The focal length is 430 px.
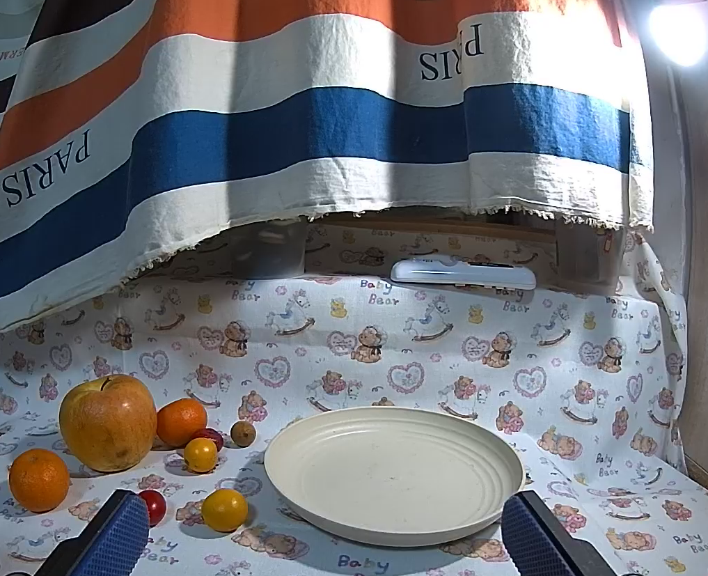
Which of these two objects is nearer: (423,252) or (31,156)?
(31,156)

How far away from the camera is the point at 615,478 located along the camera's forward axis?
0.348 metres

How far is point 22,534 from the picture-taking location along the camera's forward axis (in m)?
0.186

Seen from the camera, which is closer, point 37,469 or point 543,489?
point 37,469

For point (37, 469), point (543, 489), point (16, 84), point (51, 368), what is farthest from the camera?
point (51, 368)

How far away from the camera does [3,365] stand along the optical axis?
1.322 feet

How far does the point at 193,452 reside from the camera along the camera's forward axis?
299 millimetres

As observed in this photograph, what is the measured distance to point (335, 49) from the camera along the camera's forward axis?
12.98 inches

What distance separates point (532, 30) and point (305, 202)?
0.859 feet

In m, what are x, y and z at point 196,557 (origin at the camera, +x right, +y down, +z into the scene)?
(-0.093, 0.156, 0.203)

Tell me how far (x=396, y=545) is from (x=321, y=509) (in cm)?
6.6

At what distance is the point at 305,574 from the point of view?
0.198 metres

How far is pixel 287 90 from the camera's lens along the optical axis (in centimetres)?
34.7

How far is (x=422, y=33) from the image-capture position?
0.410 metres

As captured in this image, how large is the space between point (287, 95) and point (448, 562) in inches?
14.81

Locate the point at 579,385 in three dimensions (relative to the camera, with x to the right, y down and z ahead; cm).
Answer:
(23.4, 9.0, 38.9)

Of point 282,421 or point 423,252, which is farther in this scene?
point 423,252

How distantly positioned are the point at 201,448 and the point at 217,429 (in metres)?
0.090

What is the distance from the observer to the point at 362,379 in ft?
1.345

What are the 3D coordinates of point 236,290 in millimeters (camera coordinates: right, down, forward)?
(-113, 0, 404)

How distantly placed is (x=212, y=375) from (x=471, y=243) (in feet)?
1.131

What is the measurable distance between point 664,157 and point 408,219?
347 mm

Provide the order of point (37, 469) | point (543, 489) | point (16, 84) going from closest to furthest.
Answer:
1. point (37, 469)
2. point (543, 489)
3. point (16, 84)
